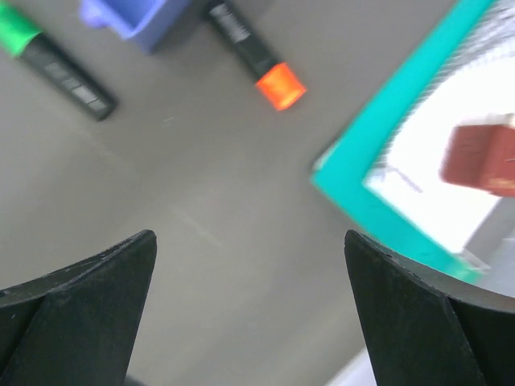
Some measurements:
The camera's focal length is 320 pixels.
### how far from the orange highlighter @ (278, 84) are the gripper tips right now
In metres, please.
0.173

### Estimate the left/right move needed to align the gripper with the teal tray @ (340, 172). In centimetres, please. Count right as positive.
8.6

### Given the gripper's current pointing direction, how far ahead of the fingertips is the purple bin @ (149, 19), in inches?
5.3

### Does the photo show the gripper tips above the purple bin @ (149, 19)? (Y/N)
N.

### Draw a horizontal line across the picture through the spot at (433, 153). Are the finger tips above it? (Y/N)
N.

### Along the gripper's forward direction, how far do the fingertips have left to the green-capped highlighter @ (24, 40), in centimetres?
16.6

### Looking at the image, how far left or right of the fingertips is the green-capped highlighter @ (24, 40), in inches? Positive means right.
-6.9

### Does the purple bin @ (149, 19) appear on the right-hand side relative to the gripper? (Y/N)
N.

